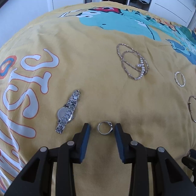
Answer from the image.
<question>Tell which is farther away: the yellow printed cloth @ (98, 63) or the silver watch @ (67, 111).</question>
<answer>yellow printed cloth</answer>
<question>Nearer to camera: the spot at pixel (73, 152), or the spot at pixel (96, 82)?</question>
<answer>spot at pixel (73, 152)</answer>
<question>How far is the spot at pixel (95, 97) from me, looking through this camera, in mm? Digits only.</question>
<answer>130</answer>
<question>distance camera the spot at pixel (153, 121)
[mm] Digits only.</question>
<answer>115</answer>
